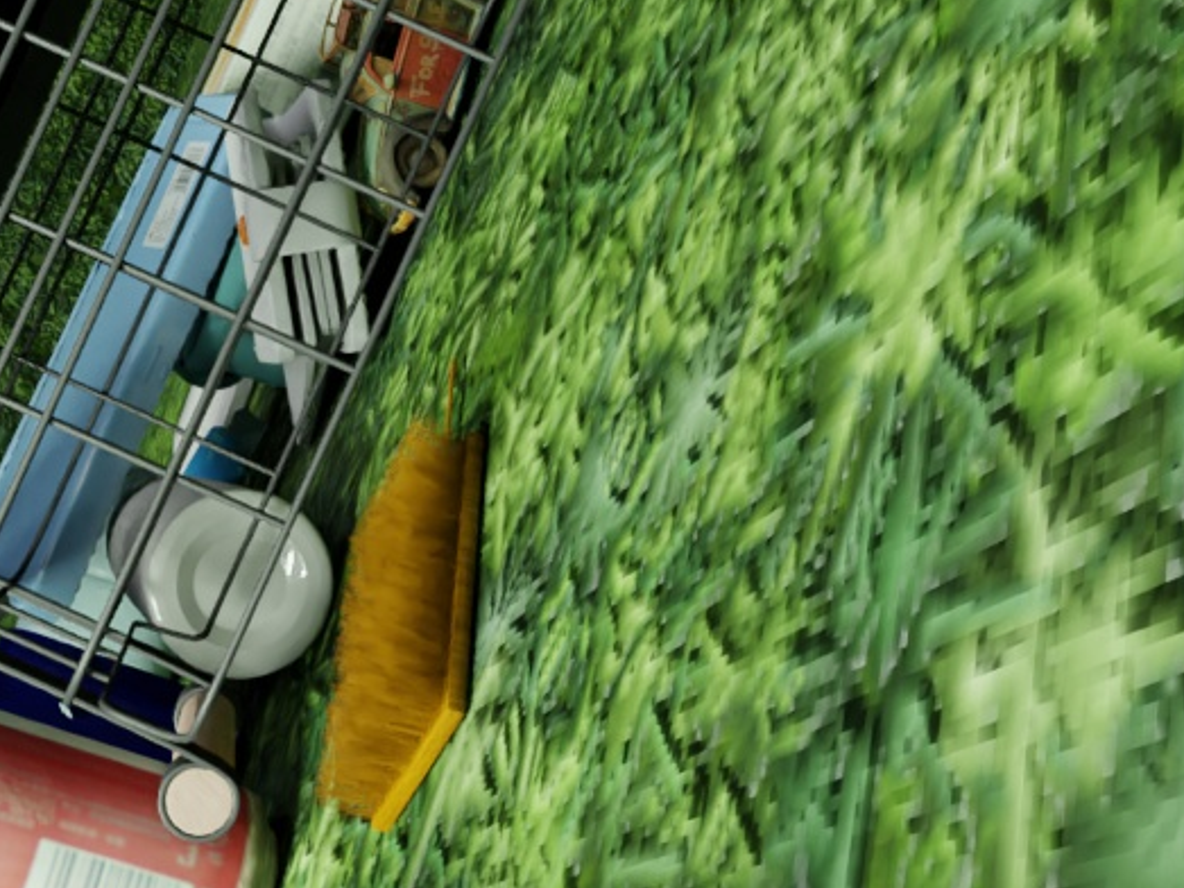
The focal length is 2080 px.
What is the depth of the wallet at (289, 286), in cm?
68.8
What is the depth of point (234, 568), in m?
0.657
